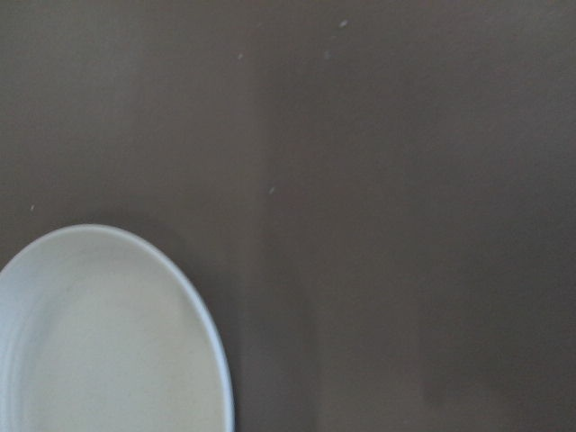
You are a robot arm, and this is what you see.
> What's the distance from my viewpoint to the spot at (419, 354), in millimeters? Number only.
185
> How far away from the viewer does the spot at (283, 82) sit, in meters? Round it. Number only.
0.23
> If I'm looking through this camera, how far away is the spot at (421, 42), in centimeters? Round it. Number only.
20
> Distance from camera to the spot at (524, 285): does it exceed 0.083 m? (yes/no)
yes
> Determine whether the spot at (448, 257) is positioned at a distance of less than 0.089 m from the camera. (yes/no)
no
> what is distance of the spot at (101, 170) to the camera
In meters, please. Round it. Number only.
0.27
